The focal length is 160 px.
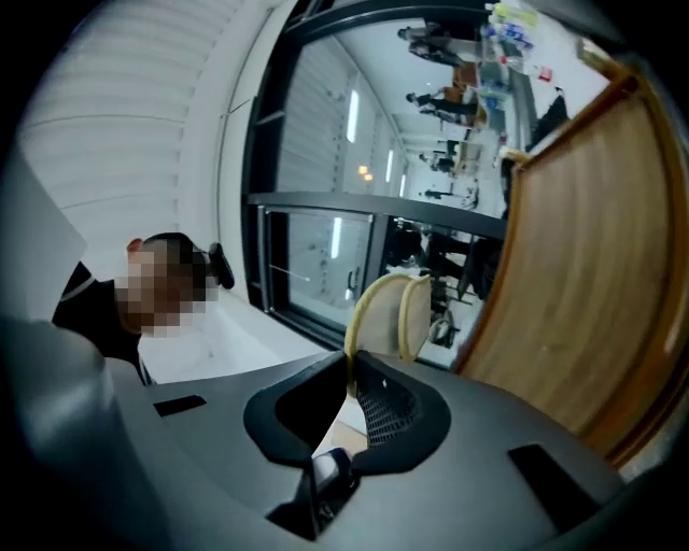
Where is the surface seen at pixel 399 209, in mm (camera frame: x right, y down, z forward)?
(200, -267, 617)

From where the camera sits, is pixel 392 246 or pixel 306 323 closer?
pixel 392 246

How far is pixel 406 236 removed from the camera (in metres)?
0.74

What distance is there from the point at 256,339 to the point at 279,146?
1541mm

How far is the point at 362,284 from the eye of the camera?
0.81 m

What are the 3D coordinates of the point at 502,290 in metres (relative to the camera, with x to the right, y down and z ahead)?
(0.280, 0.027, 0.236)

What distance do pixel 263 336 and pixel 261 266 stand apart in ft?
1.66

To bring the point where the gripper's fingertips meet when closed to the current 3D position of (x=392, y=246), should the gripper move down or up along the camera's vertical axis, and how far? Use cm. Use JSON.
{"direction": "up", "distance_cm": 19.0}

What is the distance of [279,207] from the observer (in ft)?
3.00

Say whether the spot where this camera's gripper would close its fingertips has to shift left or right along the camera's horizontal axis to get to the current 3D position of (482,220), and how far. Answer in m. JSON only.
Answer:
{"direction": "right", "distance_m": 0.495}

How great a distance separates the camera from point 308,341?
1.06 meters

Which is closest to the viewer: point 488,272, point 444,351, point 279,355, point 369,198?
point 488,272

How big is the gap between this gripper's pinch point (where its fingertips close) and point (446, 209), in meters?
0.64

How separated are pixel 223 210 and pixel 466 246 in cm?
178.7

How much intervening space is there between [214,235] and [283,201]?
96.1 cm

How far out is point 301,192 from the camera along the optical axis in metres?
0.79

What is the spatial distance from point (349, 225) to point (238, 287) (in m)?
1.17

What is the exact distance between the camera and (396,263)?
2.664 feet

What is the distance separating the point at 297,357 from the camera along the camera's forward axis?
3.010 ft

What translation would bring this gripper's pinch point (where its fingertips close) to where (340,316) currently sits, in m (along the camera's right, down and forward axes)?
(-0.064, 0.250, 1.046)

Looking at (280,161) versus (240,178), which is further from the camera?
(280,161)

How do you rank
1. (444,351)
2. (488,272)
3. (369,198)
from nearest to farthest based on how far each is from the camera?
(488,272)
(369,198)
(444,351)

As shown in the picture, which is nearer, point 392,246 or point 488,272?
point 488,272

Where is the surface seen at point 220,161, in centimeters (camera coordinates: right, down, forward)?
(-114.5, -99.6, 102.6)

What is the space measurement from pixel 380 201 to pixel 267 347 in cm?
107.9

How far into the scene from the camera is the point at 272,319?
1.21 m

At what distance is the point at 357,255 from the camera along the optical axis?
816 mm
